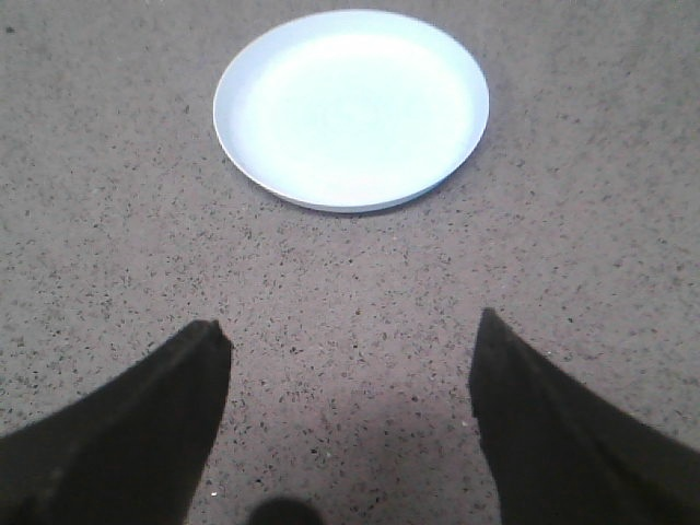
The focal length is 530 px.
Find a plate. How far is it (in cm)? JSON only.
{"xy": [350, 107], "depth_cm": 38.3}
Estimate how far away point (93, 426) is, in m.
0.073
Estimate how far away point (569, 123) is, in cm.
36.5
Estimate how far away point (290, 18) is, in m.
0.444
